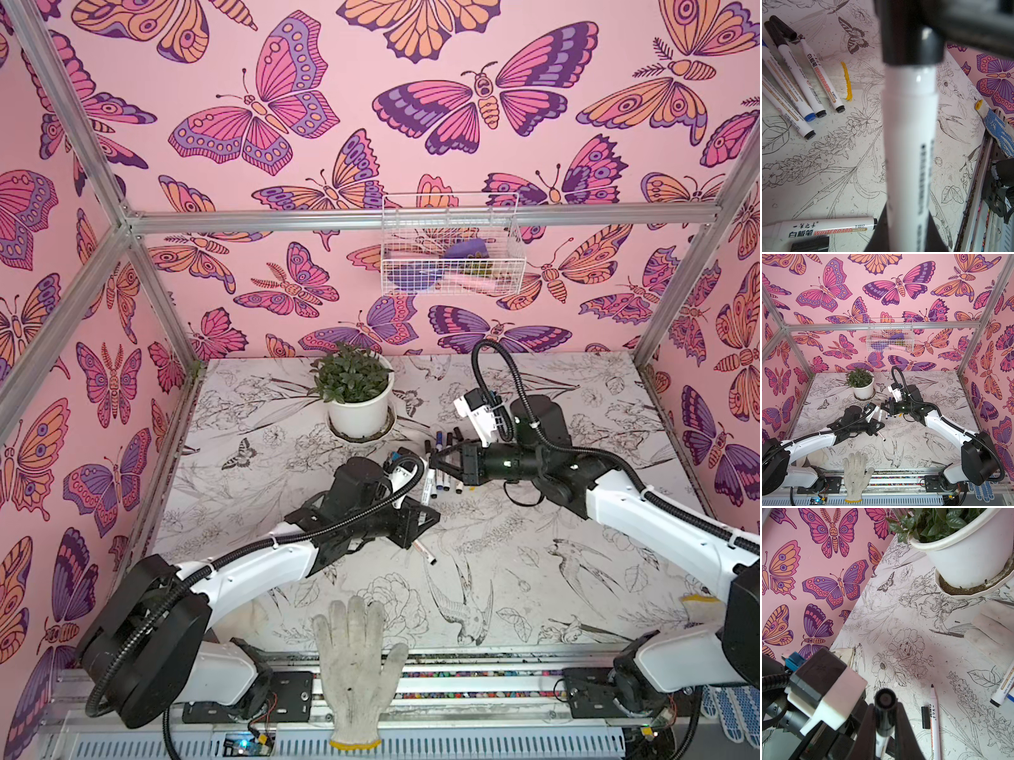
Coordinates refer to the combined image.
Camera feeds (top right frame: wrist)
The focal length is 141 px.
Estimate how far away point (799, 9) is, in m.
0.257
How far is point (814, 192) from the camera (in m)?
0.173
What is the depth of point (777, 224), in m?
0.142
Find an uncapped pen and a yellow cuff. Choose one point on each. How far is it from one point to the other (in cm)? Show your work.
Uncapped pen: pixel (810, 228), depth ≈ 15.1 cm
Yellow cuff: pixel (847, 79), depth ≈ 24.5 cm
Difference across the image ≈ 17.6 cm
Depth difference = 24.5 − 15.1 = 9.4 cm
Straight-line distance = √(difference across the image² + depth difference²) = √(17.6² + 9.4²) = 20.0 cm
